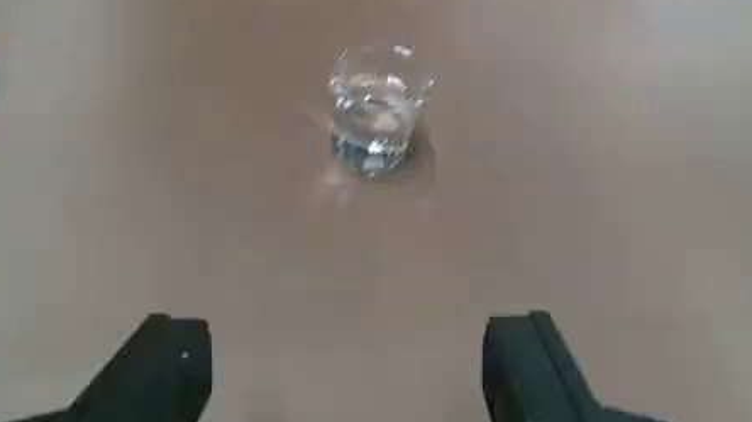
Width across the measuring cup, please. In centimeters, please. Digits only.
6
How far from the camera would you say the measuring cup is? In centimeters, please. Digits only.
36
